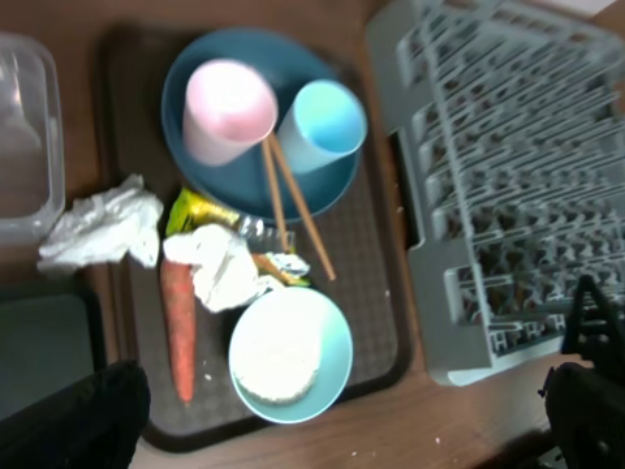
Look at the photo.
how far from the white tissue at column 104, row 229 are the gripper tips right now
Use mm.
307 mm
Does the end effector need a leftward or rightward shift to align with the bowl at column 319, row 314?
left
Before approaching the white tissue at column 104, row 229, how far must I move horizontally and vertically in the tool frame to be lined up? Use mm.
left by 192 mm and down by 70 mm
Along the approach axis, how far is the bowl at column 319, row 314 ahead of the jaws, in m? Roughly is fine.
0.27 m
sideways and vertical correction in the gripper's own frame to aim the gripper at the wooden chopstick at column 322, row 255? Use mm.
left by 23 mm and down by 118 mm
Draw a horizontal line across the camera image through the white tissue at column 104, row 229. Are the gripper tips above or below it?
below
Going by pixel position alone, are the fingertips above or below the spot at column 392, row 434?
above
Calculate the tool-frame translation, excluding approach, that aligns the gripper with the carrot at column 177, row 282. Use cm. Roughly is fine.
left by 15 cm and down by 12 cm
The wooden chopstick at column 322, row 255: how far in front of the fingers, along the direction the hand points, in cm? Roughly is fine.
28 cm
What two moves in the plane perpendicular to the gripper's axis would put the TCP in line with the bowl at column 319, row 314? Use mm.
left by 27 mm and down by 184 mm
